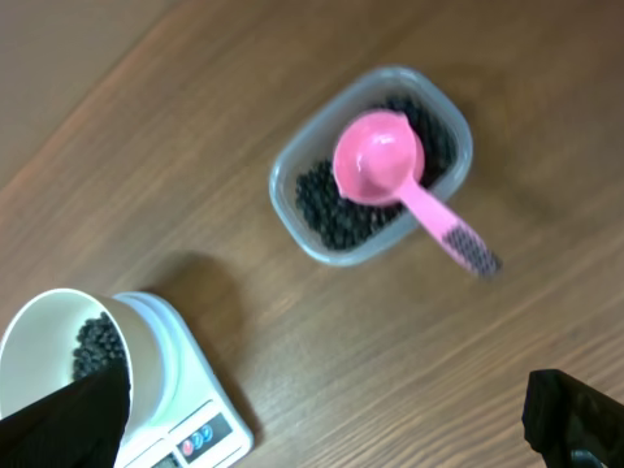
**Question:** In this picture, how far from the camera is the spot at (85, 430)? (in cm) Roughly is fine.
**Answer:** 8 cm.

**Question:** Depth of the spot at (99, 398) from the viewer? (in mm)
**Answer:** 85 mm.

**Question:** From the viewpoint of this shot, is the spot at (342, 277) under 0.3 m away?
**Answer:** No.

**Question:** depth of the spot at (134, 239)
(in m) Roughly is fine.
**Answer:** 0.50 m.

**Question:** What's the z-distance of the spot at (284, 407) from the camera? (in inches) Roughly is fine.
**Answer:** 16 in.

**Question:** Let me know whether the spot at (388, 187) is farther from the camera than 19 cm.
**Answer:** Yes.

